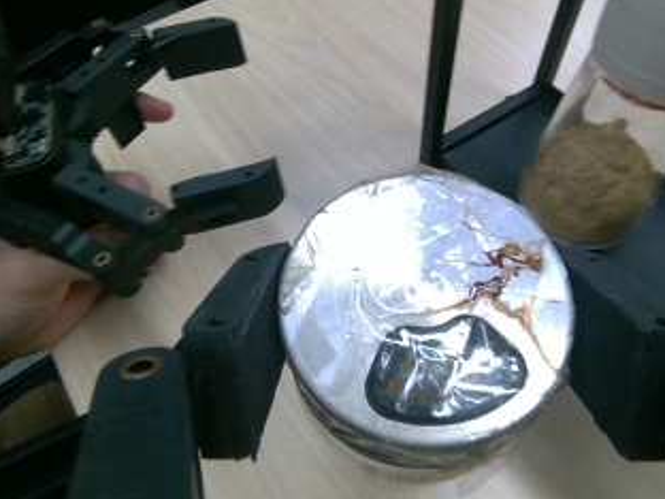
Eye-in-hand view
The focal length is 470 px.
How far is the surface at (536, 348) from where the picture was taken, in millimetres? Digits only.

76

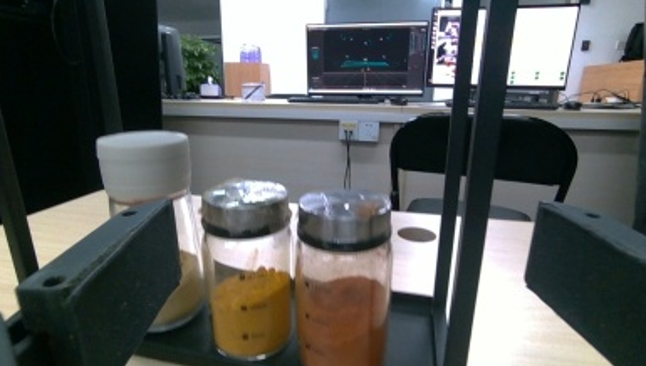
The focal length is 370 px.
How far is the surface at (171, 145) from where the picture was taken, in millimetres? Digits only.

241

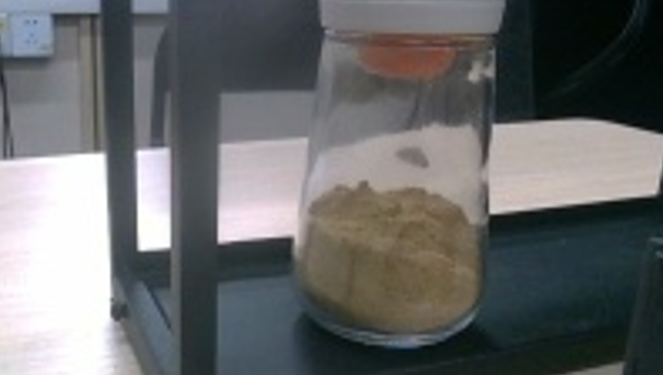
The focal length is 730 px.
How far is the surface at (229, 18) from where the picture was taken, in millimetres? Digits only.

1123

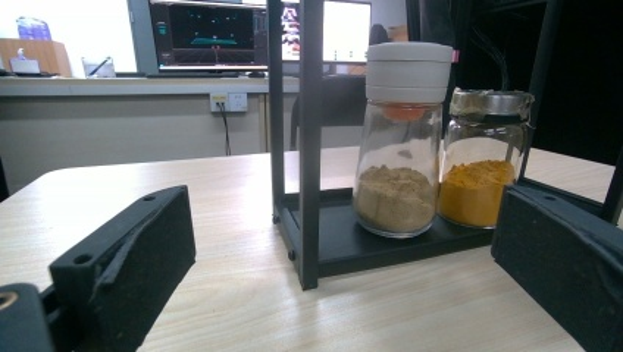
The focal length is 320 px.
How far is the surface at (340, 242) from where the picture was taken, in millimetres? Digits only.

286

